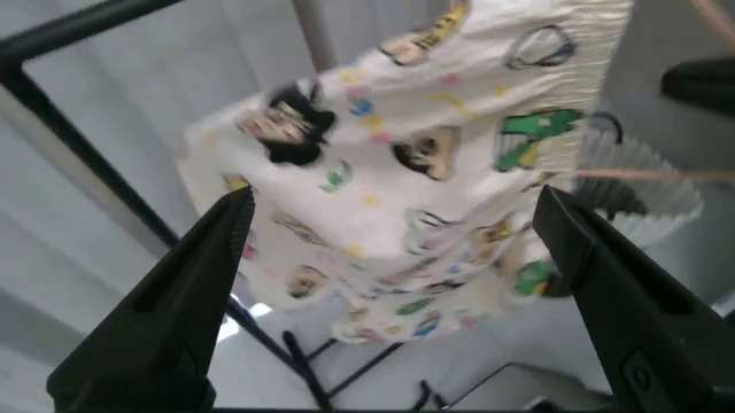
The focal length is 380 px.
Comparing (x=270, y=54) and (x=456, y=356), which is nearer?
(x=270, y=54)

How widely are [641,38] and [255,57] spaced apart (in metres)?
1.403

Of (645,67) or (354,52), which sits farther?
(645,67)

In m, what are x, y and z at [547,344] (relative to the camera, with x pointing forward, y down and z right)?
(1.143, 0.423, 0.564)

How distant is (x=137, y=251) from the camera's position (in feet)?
3.304

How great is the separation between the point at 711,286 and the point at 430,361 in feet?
3.016

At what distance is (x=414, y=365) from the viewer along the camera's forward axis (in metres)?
1.171

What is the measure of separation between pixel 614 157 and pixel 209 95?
1.108 m

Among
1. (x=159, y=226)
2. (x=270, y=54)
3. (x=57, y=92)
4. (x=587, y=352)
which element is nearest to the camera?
(x=159, y=226)

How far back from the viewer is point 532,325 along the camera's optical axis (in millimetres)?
1186

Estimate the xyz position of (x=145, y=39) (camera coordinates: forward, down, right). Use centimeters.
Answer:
(74.0, -33.8, -43.9)

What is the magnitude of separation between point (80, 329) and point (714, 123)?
215.0 centimetres

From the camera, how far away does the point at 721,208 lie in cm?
132.0

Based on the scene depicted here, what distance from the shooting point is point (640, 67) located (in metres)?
1.417

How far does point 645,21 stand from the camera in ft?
4.372

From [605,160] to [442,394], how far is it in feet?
2.780

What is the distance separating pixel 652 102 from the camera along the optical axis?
143.9 cm

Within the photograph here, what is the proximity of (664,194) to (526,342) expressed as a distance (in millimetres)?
567

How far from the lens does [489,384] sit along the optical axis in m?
1.099

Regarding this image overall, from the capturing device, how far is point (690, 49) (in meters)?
1.264

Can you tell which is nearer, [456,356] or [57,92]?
[57,92]

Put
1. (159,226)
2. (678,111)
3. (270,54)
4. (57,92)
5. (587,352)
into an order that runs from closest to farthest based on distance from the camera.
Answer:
1. (159,226)
2. (57,92)
3. (270,54)
4. (587,352)
5. (678,111)

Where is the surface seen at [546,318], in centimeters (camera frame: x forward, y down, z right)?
(119.1, 35.5, 58.3)
